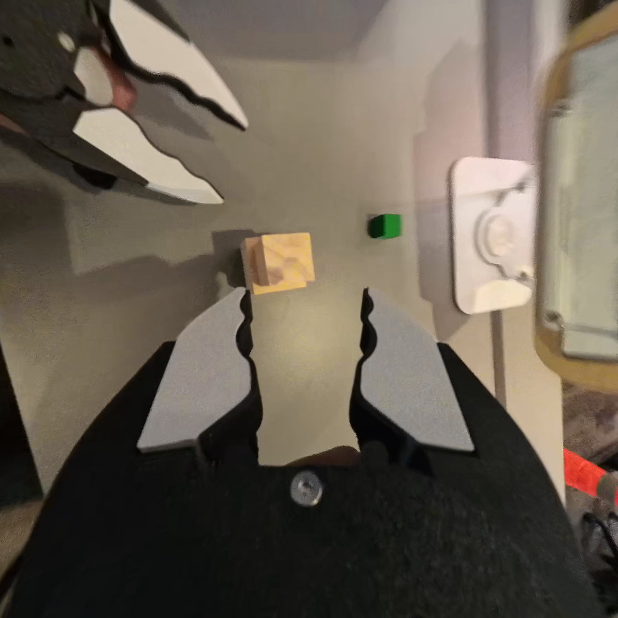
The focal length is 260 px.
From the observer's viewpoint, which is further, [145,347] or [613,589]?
[613,589]

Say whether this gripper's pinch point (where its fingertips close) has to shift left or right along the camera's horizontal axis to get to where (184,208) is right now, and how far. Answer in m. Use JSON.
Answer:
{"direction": "left", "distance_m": 0.121}

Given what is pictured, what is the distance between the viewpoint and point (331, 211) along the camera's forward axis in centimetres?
30.8

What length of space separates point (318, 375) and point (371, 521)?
0.904 ft

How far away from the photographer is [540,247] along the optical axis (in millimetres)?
260

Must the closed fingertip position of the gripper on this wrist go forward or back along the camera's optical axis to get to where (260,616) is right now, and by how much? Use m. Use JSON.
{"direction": "back", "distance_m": 0.107}

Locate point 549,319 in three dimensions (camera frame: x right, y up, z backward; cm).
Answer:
(24.0, -1.0, -25.9)

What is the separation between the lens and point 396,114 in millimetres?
327

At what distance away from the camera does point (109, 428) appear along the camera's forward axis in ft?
0.21

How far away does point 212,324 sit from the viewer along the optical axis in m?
0.10

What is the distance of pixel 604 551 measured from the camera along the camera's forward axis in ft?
6.77

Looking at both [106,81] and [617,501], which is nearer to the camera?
[106,81]

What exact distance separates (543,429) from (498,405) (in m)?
0.60

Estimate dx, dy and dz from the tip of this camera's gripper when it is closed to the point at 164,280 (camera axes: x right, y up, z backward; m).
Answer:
(-0.140, 0.018, -0.109)

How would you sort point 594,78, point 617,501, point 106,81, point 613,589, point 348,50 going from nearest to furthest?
point 106,81 → point 594,78 → point 348,50 → point 617,501 → point 613,589

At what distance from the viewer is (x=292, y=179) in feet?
0.95

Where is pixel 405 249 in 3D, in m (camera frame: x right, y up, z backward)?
(0.130, 0.079, -0.349)

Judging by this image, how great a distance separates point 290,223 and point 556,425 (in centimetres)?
62.5

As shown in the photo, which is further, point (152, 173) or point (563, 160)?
point (563, 160)

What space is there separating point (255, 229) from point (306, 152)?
106 mm

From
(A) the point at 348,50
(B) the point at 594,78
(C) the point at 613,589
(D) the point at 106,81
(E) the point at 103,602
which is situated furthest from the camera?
(C) the point at 613,589

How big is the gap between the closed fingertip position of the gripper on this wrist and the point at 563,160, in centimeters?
27.7

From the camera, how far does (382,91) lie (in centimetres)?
31.7

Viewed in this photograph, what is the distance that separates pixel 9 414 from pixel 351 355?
42.2cm

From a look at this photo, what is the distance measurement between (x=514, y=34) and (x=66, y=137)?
1.925 feet

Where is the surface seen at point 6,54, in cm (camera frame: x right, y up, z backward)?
(-14.0, 11.8, -12.0)

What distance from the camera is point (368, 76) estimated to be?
0.31m
